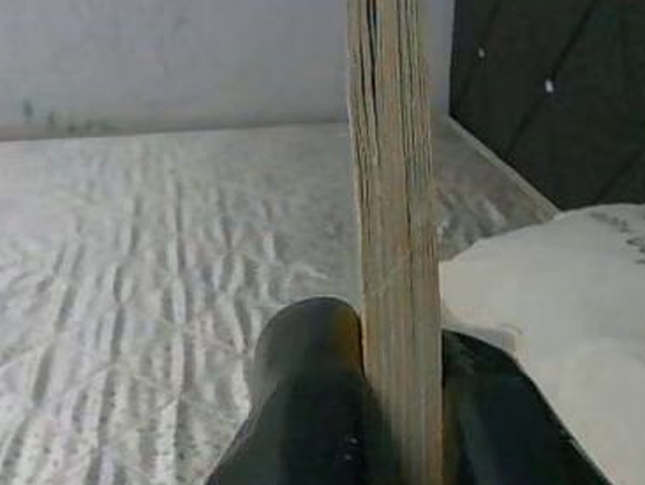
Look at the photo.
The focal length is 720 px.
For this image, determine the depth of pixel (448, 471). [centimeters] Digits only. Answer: 6.8
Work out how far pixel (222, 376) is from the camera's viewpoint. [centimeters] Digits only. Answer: 73.8
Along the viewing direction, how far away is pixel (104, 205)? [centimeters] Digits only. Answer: 114.0
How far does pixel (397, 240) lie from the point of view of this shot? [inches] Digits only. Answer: 3.1
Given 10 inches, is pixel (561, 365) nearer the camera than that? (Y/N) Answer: N
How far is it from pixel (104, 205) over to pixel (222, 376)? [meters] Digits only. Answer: 0.507
